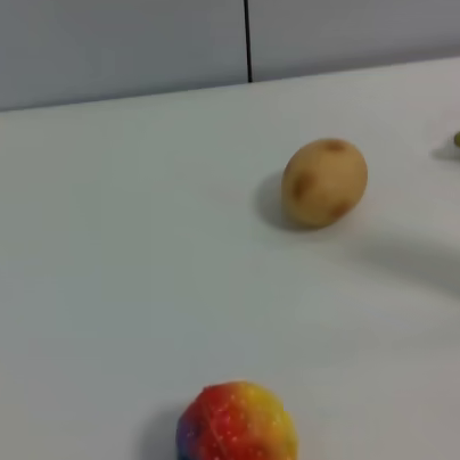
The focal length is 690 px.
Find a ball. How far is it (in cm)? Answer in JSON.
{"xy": [238, 441], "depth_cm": 38.3}
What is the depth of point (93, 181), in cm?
63.1
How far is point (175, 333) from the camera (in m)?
0.494
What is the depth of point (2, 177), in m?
0.651
